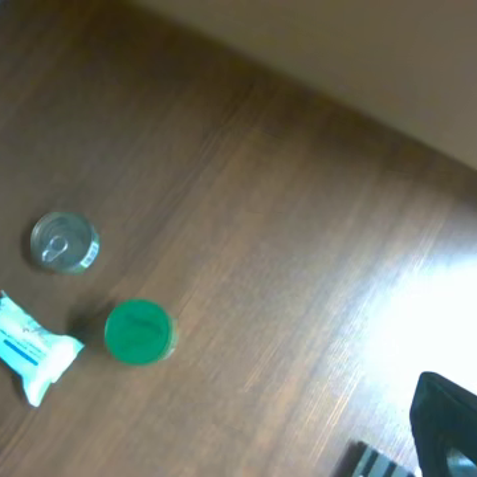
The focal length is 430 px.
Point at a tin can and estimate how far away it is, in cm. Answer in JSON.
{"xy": [65, 239], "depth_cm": 51.5}
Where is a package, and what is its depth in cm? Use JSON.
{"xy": [39, 353], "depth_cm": 47.7}
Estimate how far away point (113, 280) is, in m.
0.530
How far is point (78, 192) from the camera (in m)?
0.564
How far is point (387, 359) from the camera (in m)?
0.484
